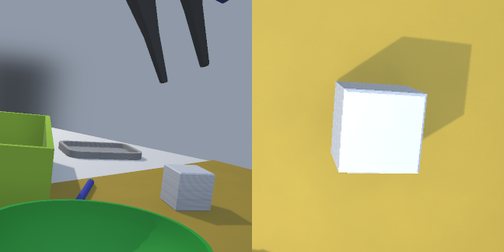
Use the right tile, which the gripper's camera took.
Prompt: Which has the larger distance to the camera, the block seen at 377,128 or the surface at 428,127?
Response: surface at 428,127

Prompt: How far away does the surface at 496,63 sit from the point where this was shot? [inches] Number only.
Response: 9.9

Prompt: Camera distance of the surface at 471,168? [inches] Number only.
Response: 10.4

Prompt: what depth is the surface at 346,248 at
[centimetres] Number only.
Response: 25.6

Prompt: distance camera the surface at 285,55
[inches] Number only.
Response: 8.9

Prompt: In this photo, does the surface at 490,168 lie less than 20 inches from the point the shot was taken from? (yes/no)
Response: Yes

